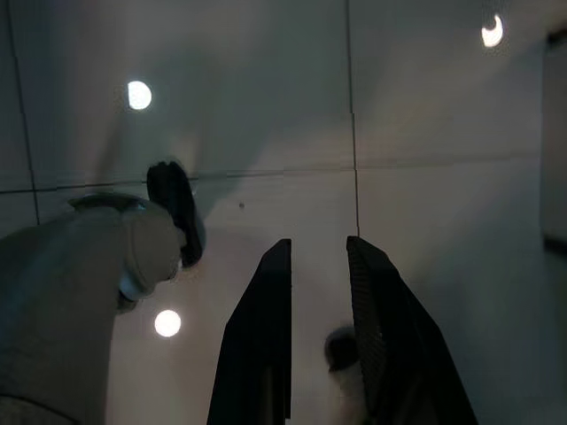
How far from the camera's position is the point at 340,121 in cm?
66.3

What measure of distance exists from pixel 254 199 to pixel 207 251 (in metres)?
0.13

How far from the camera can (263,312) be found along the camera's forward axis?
0.07 m

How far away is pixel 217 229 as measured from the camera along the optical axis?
26.70 inches

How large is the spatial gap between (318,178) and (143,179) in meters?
0.32

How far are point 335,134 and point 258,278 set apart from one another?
0.61 metres

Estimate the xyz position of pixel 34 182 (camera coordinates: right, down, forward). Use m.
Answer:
(-0.458, -0.052, 0.654)

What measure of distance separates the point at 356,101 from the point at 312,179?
0.17 meters

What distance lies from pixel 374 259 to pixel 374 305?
15 mm

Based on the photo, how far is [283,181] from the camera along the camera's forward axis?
669 mm

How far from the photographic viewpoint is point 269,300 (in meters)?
0.08

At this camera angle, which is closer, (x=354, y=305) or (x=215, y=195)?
(x=354, y=305)

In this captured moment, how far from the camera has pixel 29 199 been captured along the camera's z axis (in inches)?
25.82

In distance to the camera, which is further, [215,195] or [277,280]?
[215,195]

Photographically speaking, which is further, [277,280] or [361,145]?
[361,145]

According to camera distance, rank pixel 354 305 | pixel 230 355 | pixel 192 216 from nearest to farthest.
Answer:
pixel 230 355 < pixel 354 305 < pixel 192 216

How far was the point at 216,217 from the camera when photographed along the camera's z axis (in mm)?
676

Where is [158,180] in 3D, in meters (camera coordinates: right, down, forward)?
(-0.202, -0.050, 0.578)

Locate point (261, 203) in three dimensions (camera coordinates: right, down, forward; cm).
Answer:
(-3.9, -1.4, 67.3)

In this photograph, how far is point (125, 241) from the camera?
0.27 metres

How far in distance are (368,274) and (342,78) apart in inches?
25.05

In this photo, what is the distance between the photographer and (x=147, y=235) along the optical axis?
1.042 ft

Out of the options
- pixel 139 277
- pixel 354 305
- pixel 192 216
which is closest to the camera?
pixel 354 305
